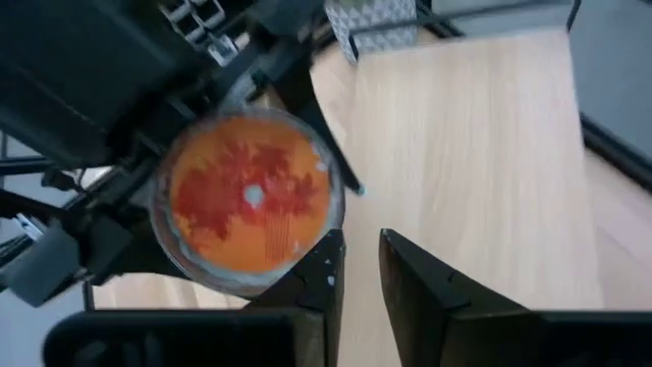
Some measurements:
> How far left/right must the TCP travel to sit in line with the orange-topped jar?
left: 1.8 in
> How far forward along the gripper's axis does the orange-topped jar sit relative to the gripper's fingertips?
about 1.6 in
